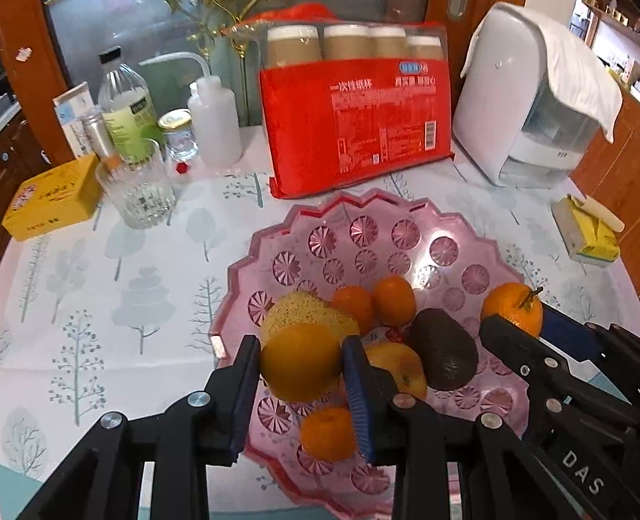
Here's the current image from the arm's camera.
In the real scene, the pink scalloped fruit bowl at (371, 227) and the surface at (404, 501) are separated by 0.258m, point to point.
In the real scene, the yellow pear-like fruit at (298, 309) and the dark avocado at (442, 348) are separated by 0.121m, point to point.
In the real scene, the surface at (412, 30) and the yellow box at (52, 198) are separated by 0.553m, point to point.
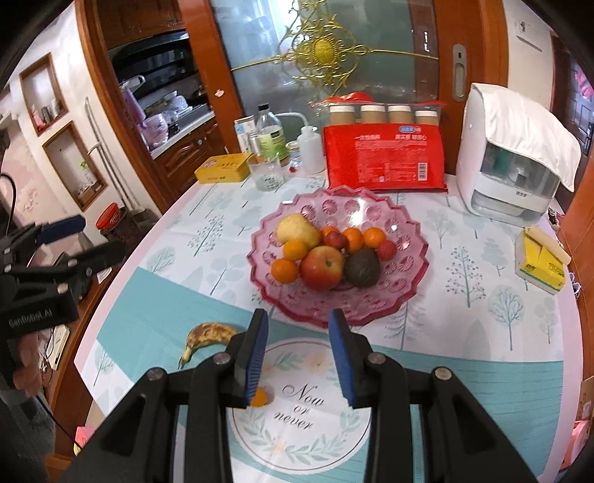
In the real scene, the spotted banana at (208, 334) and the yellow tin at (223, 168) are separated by 0.501m, point to point.
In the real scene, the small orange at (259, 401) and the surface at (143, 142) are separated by 1.397m, point to point.
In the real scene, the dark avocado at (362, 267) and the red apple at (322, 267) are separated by 0.059m, point to point.
